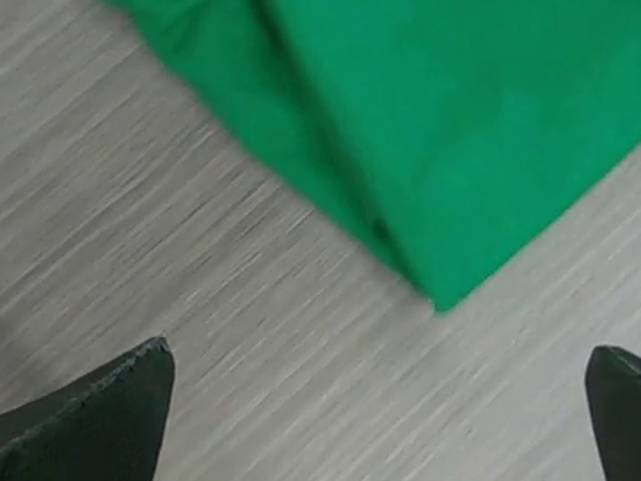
Which is at less depth: point <498, 393> or point <631, 130>? Use a full sentence.
=> When point <498, 393> and point <631, 130> are compared by distance to the camera, the closer is point <631, 130>.
I need the actual distance from point <521, 277> to point <631, 130>, not the on-screen one. Use a full sentence.
=> The direct distance between point <521, 277> and point <631, 130> works out to 75mm.
Need depth of point <87, 59> from the camera. Use a full sentence.
=> Point <87, 59> lies at roughly 278mm from the camera.
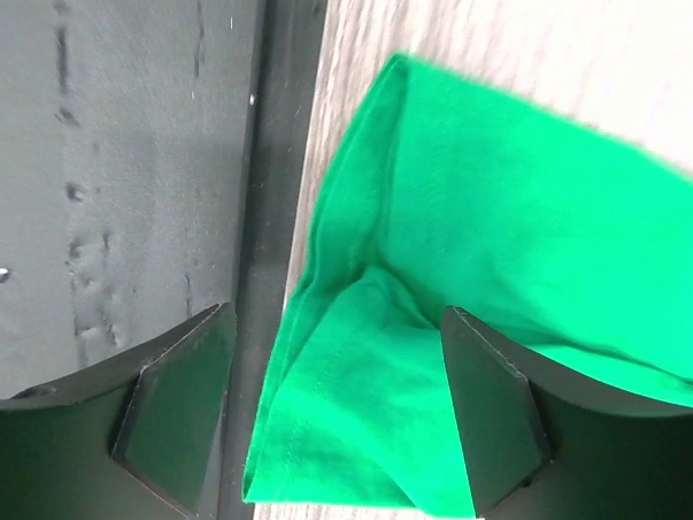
Which is at less depth: point <617, 335> or point <641, 102>? Use a full sentence.
=> When point <617, 335> and point <641, 102> are compared by distance to the camera, the closer is point <641, 102>.
I need the actual distance from point <617, 335> to point <201, 207>, not the on-screen one. Use a full sentence.
=> The direct distance between point <617, 335> and point <201, 207> works out to 175mm.
Need depth of point <639, 128> from the camera. Use a full sentence.
=> Point <639, 128> lies at roughly 166mm from the camera.
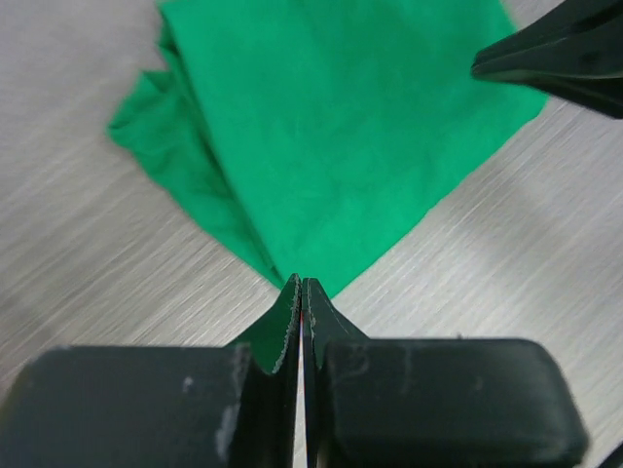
I need the actual distance from point <280, 87> to point <253, 252>, not the on-screen one. Use a full sentence.
=> The direct distance between point <280, 87> and point <253, 252> works out to 111mm.
Need depth of point <392, 143> from the camera. Use a full sentence.
=> Point <392, 143> lies at roughly 250mm from the camera.
